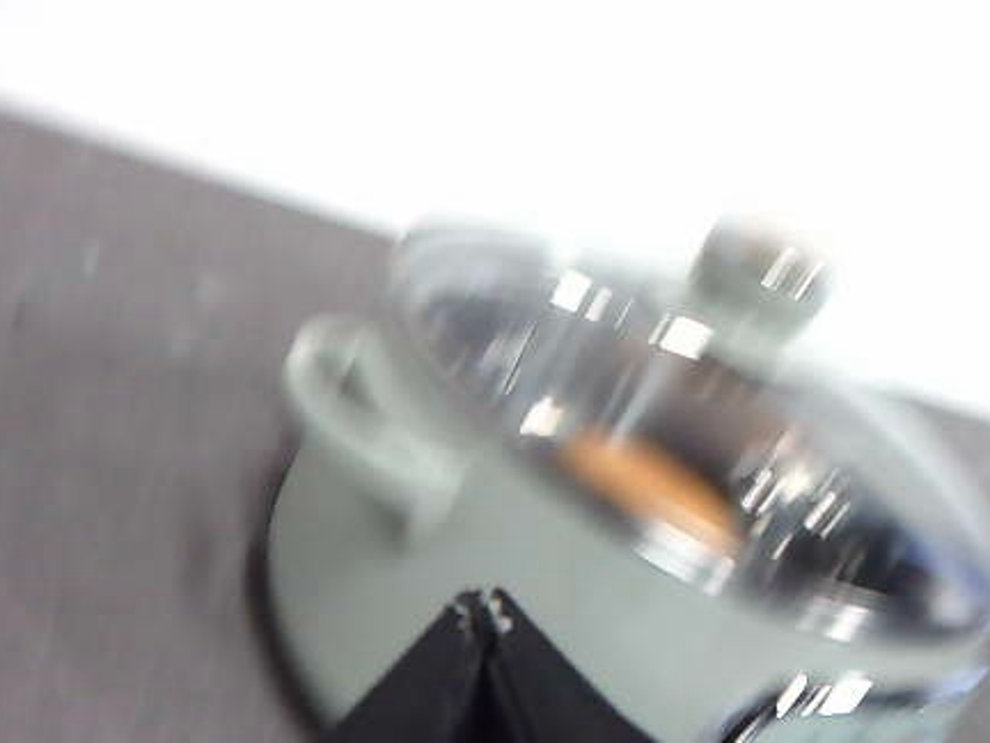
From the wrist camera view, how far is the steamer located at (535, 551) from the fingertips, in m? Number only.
0.150
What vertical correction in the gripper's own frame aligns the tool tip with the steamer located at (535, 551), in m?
0.062 down
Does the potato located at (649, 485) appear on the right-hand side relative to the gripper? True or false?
True.
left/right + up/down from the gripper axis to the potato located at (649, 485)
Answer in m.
0.059 right and 0.079 down
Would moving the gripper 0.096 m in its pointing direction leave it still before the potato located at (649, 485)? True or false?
True.
